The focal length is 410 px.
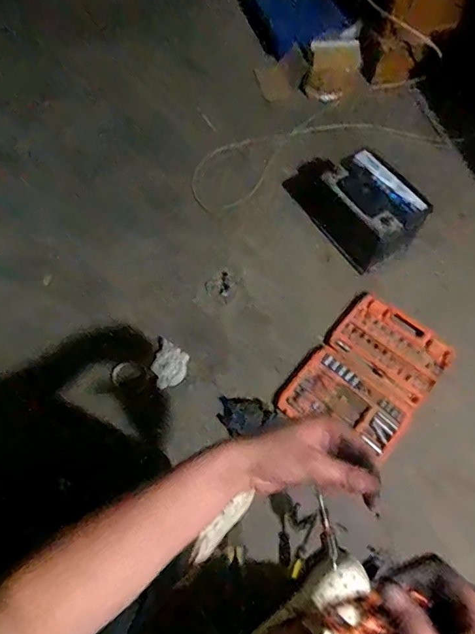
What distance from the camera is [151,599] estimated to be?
2.558 feet

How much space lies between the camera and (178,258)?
1.21m

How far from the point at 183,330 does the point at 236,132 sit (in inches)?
41.48

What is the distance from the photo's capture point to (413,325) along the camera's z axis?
1019mm

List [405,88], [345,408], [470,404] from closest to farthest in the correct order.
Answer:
[345,408]
[470,404]
[405,88]

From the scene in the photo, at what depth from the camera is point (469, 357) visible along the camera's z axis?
3.561 feet

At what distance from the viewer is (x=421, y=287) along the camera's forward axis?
114.1cm

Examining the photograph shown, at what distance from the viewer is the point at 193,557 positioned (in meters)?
0.77

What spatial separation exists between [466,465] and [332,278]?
0.57 m

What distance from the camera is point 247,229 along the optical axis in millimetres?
1210

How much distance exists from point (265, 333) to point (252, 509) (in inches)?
16.66

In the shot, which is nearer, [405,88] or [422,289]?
[422,289]

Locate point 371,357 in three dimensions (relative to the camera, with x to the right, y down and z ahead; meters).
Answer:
(0.322, 0.096, 0.989)

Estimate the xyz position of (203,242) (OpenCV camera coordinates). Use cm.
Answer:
(-10.0, -21.8, 119.6)

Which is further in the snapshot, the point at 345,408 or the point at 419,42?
the point at 419,42

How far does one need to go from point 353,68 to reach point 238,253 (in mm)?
752

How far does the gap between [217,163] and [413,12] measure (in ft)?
2.43

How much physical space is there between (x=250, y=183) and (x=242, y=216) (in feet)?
0.36

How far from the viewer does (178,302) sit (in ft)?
3.61

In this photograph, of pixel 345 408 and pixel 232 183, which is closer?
pixel 345 408

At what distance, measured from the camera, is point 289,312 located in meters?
1.13

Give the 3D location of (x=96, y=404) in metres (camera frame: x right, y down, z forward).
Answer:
(-0.346, 0.215, 1.002)

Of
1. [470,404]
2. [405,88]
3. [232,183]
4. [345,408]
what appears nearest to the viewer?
[345,408]
